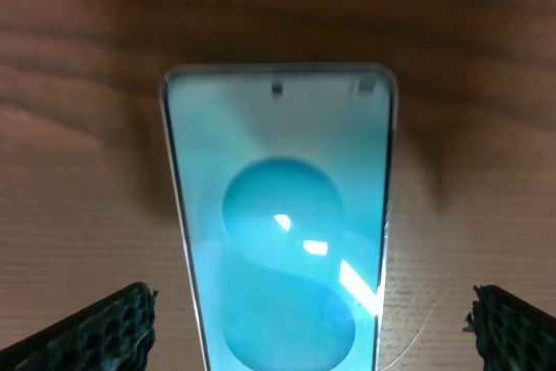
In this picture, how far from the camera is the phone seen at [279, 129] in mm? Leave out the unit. 101
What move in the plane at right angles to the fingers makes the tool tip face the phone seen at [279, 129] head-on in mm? 9 to the left, 43 up
